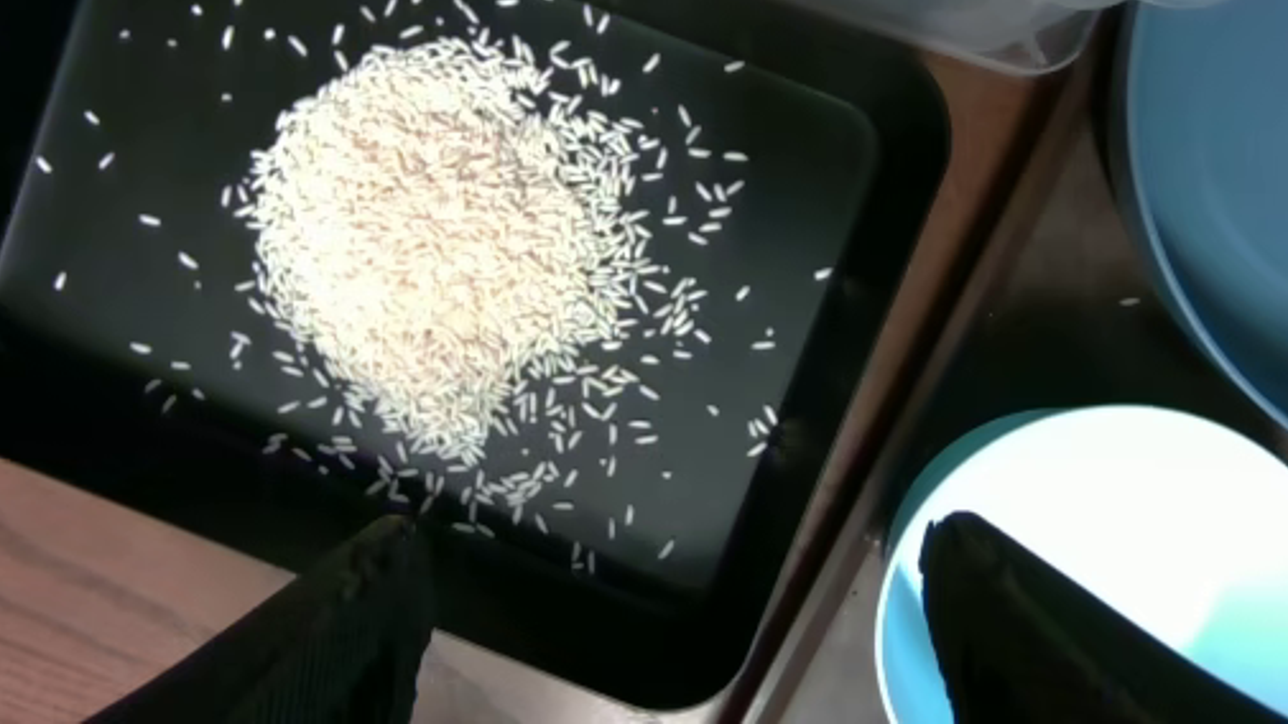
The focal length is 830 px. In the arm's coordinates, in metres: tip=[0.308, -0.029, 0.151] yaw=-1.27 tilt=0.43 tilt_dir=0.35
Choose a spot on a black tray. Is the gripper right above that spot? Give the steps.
Black tray: at (8, 376)
Where the gripper would land: (676, 362)
Offset right in the picture: about -0.214 m
Offset up in the picture: about -0.008 m
Picture right, in the arm's axes = (cos(yaw), sin(yaw)) = (cos(-1.27), sin(-1.27)) = (0.296, -0.955)
Picture up, in the arm's axes = (-sin(yaw), cos(yaw)) = (0.955, 0.296)
Move = offset right * picture right + offset up * picture up = -0.214 * (0.296, -0.955) + (-0.008) * (0.955, 0.296) = (-0.071, 0.202) m
Target = tip + move = (0.308, -0.029) + (-0.071, 0.202) = (0.237, 0.173) m
Length of the move = sqrt((-0.071)^2 + 0.202^2) = 0.214 m
Lined up (within 0.02 m)? 0.214 >= 0.02, so no
